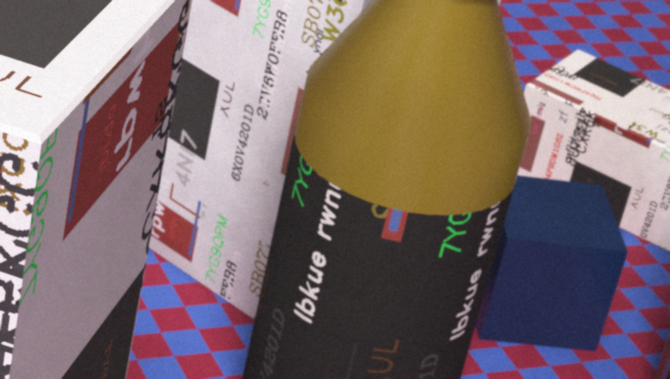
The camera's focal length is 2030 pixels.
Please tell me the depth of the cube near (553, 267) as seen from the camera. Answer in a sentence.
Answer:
The depth is 64.8 centimeters.
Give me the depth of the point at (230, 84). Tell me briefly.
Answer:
Maybe 62.1 centimeters.
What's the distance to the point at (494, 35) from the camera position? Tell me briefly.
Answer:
Approximately 52.1 centimeters.
